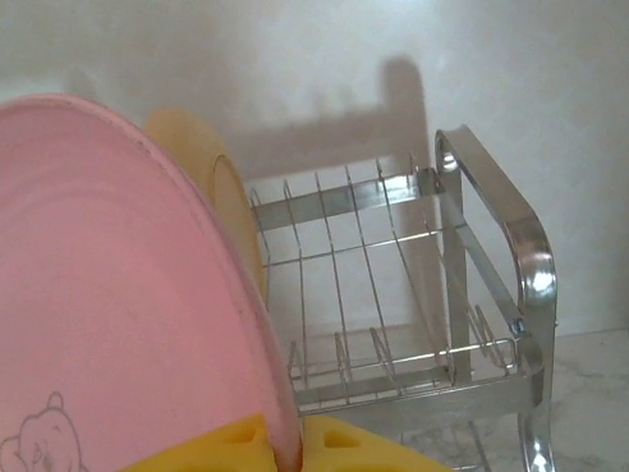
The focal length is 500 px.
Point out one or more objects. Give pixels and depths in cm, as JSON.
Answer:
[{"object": "pink plate", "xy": [58, 319], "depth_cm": 14.9}, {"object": "chrome rack", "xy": [518, 255], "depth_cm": 29.1}]

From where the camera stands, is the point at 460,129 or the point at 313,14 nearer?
the point at 460,129

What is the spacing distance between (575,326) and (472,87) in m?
0.40

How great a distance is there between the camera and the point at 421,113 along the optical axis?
535mm

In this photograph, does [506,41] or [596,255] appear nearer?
[506,41]

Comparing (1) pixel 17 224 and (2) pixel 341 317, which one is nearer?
(1) pixel 17 224

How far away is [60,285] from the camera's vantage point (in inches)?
5.86

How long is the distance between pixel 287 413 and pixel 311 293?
61.8cm

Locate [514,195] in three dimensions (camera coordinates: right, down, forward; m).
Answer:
(0.124, -0.025, 0.321)

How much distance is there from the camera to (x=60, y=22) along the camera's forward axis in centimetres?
47.8

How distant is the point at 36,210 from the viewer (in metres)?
0.15

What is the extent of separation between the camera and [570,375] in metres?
0.67

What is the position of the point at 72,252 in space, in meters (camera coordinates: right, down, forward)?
(-0.073, 0.005, 0.146)

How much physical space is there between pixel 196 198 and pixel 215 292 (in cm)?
2.9

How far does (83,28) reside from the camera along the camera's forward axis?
482 millimetres

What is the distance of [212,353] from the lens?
11.4 cm

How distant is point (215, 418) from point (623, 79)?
555mm

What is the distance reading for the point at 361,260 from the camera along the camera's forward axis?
655mm
